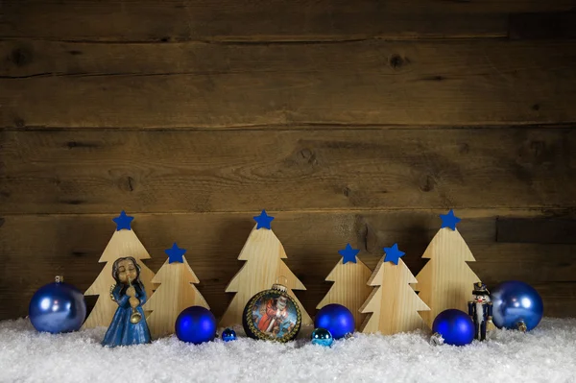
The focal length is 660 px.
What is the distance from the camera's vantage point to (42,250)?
1469 mm

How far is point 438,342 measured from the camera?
4.20 feet

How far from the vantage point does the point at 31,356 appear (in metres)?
1.19

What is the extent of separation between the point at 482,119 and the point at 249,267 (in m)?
0.63

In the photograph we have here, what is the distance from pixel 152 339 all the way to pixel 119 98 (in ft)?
1.74

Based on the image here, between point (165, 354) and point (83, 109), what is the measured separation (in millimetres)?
589

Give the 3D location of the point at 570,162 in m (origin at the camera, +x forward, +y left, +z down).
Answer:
(1.52, -0.65, -0.07)

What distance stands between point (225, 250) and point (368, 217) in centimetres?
33

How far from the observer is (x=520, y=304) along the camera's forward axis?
1.38 meters

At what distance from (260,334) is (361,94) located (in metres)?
0.58

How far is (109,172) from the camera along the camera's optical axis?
57.7 inches

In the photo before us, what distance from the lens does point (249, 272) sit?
143cm

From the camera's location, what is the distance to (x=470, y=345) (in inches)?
50.3

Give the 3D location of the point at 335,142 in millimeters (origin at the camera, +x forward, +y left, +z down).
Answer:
(1487, -107, -111)

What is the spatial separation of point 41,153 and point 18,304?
34 centimetres

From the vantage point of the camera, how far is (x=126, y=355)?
1.19 m

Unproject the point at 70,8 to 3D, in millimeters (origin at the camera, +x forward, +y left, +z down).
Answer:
(1456, 481, -406)

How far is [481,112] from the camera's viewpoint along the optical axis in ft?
4.91
